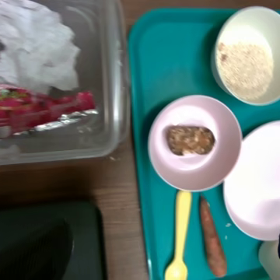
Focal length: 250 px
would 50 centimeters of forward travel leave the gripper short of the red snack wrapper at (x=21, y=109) No
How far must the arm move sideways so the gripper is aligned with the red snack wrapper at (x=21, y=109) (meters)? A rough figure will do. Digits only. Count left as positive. 0.17
